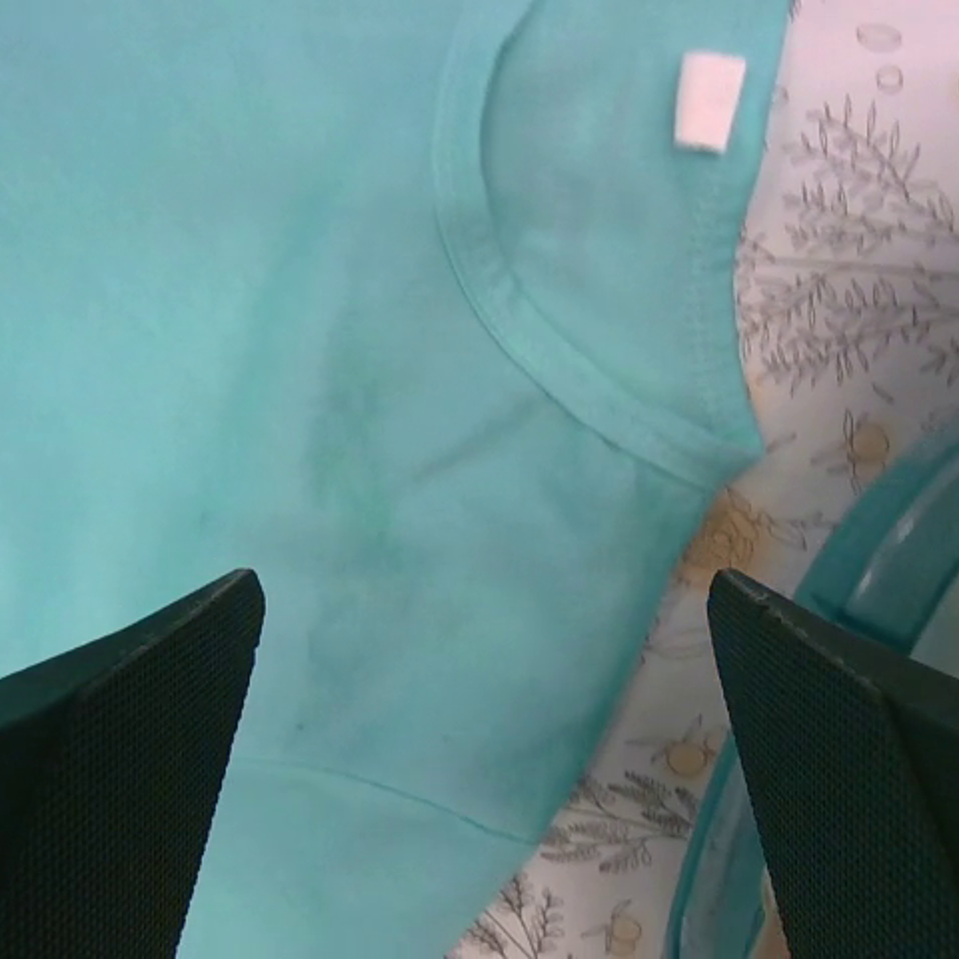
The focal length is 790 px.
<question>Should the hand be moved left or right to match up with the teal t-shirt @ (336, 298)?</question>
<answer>left</answer>
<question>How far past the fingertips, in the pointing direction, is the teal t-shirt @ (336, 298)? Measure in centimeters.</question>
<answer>11 cm</answer>
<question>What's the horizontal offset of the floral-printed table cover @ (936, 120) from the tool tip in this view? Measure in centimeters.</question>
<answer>right by 12 cm</answer>
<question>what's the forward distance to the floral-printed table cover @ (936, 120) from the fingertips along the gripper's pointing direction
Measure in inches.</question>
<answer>5 in</answer>
